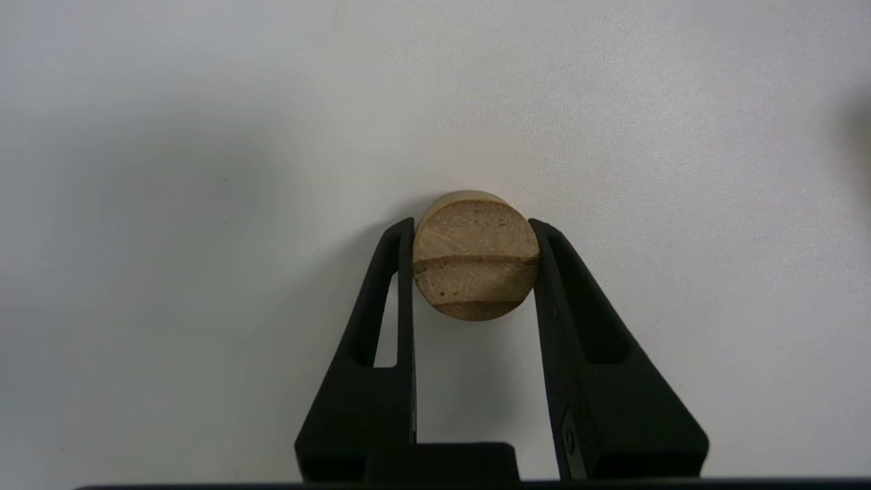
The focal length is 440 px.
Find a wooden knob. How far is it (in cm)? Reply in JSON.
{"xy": [476, 242], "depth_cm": 10.5}
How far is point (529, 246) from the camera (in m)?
0.105
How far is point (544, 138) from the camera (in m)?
0.123
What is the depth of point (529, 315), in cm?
13.6
